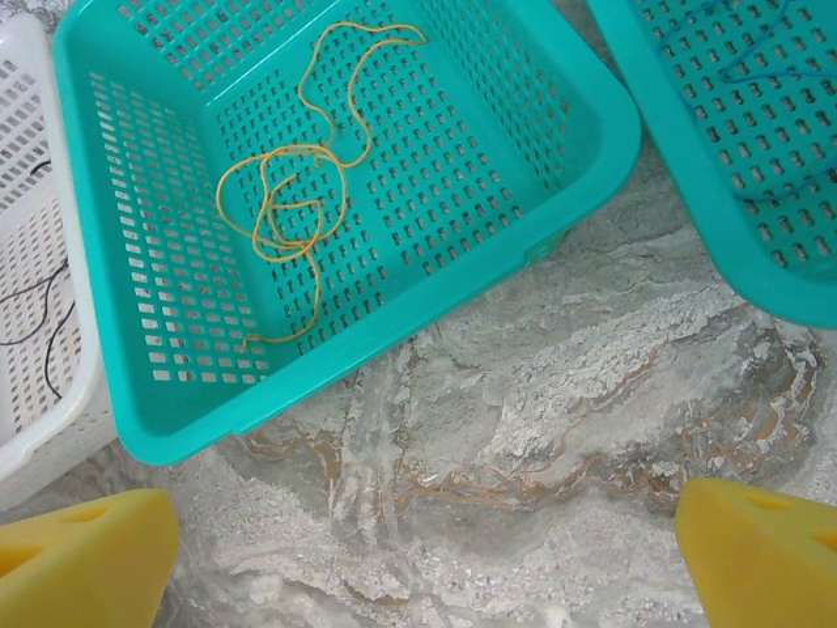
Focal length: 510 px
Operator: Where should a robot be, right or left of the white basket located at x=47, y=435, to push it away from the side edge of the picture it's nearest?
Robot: Left
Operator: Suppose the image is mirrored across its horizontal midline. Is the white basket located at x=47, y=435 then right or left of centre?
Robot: Left
